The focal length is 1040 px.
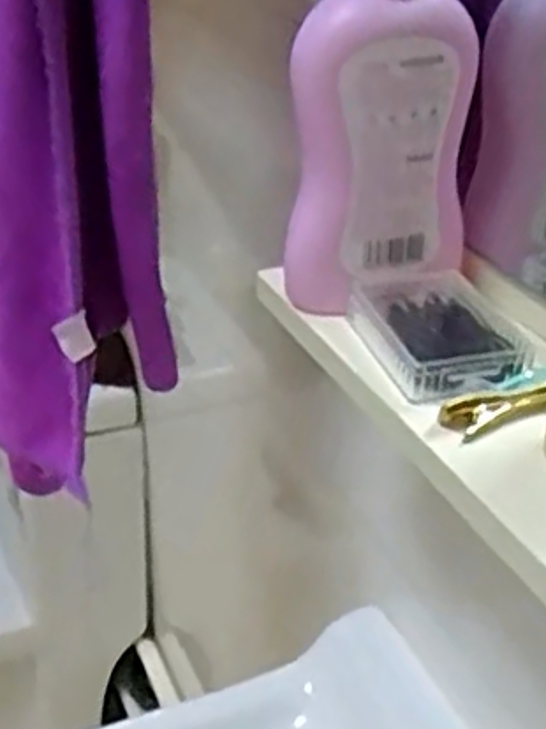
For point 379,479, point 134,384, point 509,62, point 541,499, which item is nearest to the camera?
point 541,499

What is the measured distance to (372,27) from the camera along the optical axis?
1.392 feet

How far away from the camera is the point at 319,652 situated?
2.242ft

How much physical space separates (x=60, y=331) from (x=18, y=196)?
8.0 centimetres

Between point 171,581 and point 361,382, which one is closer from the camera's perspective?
point 361,382

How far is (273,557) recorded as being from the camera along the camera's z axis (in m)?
1.405

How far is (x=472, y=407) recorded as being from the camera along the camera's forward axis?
39.0cm

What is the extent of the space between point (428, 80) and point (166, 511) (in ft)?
3.421

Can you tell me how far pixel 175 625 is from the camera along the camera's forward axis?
147.1cm

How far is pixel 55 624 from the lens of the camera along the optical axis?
1.476 meters

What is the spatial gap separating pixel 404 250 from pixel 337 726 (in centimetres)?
33.0

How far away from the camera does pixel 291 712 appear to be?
0.662m

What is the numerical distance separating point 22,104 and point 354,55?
0.208 meters

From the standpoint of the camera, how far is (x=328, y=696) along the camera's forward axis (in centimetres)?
66.4

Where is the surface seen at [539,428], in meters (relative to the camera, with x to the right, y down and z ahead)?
(0.102, 0.025, 0.396)

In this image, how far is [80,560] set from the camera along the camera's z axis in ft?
4.863

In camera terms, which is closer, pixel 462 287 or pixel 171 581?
pixel 462 287

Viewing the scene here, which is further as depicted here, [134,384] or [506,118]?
[134,384]

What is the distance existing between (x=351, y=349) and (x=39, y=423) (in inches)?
10.03

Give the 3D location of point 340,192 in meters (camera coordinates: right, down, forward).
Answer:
(0.029, -0.074, 0.448)

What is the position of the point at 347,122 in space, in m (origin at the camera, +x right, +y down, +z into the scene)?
(0.031, -0.101, 0.433)

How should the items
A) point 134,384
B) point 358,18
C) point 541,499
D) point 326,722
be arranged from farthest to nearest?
point 134,384, point 326,722, point 358,18, point 541,499

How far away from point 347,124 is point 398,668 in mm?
371
